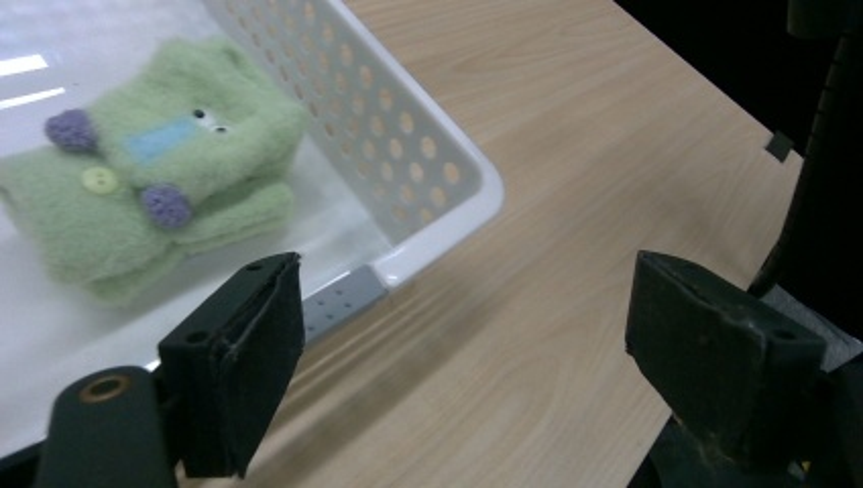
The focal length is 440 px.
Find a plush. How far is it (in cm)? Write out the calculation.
Location: (153, 192)
Opposite edges: (41, 255), (284, 93)
Apparent span = √((284 - 41)² + (255 - 93)²) = 292 px
Actual span ≈ 10.9 cm
Depth = focal length · actual span / apparent span = 440 · 10.9 / 292 = 16.4 cm
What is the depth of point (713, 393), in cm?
6.9
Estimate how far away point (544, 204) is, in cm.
28.7
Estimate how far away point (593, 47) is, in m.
0.420
